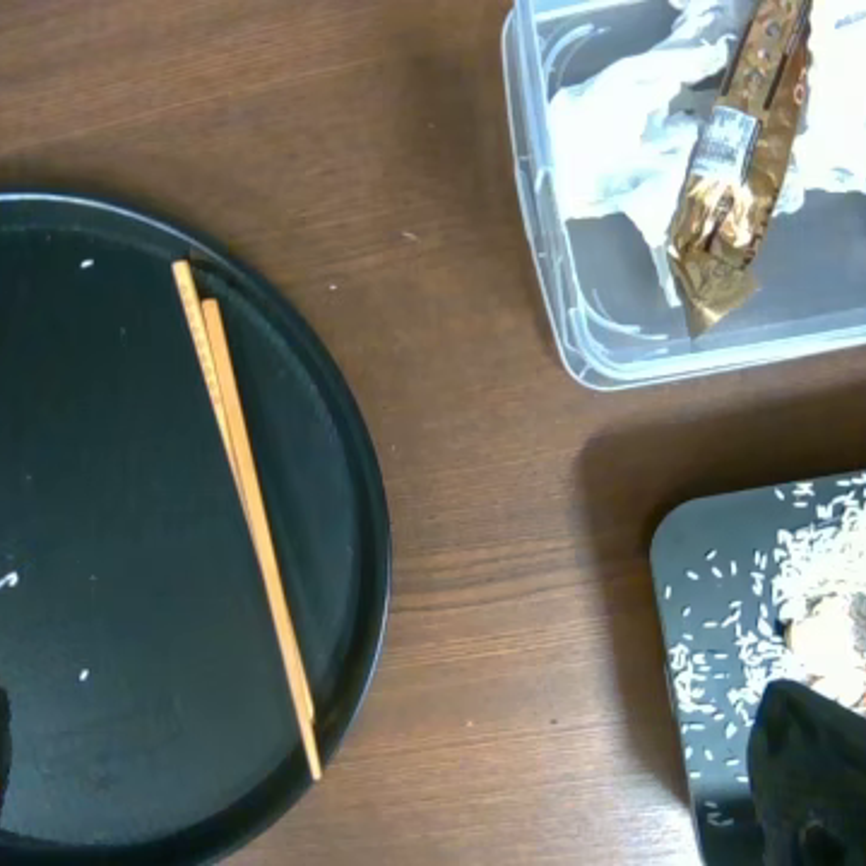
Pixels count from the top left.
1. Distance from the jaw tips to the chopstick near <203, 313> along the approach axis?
Around 12.0in
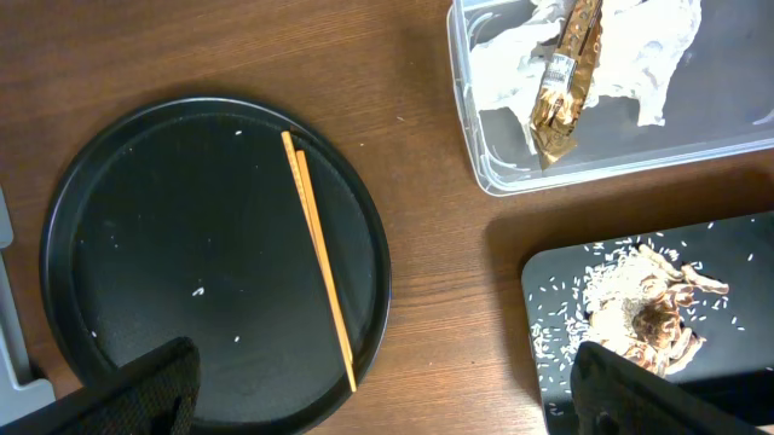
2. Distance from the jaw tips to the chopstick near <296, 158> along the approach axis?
Around 11.9in
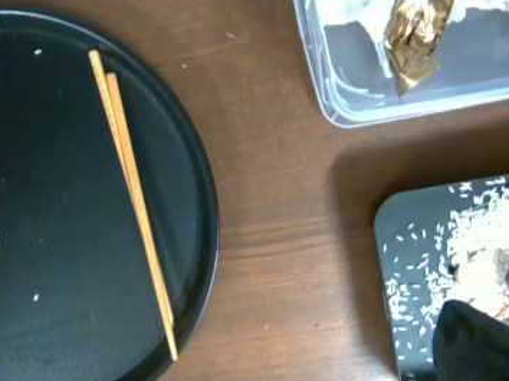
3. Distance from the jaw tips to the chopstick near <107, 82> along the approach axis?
Around 12.0in
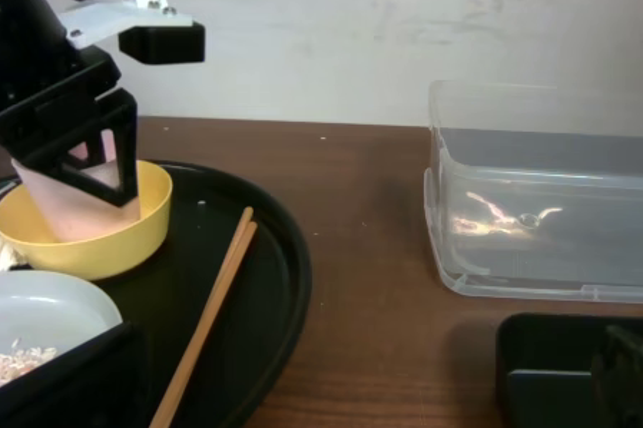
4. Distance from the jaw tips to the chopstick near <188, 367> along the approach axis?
Around 4.8in
